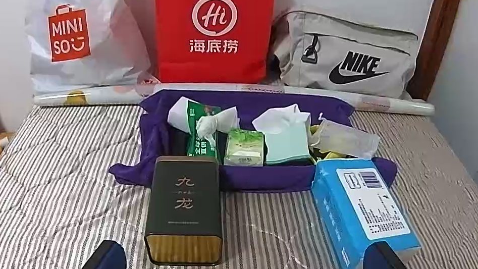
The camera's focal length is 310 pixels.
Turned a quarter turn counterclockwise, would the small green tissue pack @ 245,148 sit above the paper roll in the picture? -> no
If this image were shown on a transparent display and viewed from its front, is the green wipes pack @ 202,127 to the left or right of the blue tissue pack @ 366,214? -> left
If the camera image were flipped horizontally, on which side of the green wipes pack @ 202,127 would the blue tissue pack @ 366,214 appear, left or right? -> left
